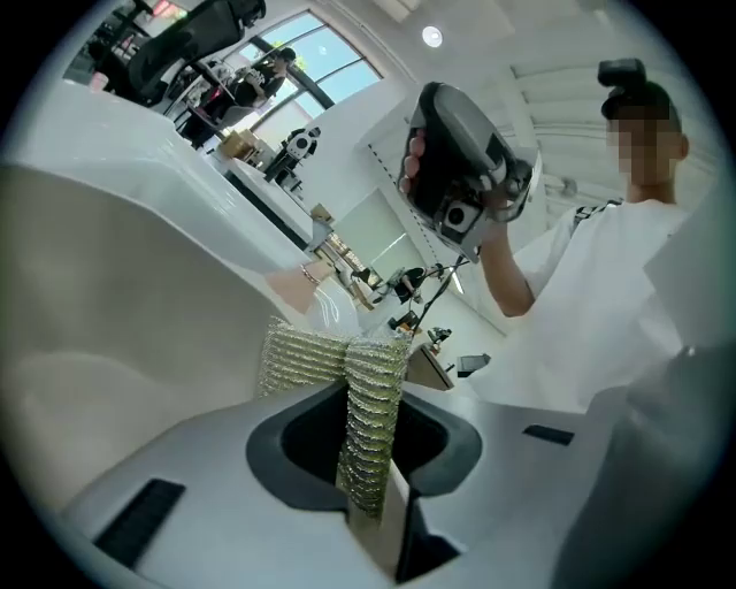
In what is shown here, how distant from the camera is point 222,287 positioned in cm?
10.3

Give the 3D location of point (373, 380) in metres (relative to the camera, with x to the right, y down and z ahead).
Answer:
(0.004, 0.044, 0.084)

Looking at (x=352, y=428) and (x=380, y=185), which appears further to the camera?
(x=380, y=185)

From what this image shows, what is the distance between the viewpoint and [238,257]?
18.2cm

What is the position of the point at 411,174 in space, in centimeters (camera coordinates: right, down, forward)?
(4.2, -10.9, 13.4)

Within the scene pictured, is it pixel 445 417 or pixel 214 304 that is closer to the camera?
pixel 445 417

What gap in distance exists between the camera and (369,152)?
135.13 inches

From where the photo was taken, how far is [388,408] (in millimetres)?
79

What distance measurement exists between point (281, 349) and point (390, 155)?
4349 mm

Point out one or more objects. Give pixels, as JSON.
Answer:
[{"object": "mesh scrubber", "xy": [366, 427]}]

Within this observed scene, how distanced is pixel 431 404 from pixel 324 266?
0.735 feet

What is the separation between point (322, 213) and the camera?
3312 millimetres

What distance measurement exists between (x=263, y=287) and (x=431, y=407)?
0.140 meters

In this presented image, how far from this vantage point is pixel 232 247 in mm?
176

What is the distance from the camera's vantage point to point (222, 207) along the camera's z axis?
0.163 meters

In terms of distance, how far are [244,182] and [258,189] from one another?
0.054 m

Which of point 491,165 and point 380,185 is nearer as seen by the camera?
point 491,165

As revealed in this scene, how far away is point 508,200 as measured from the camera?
0.460 feet
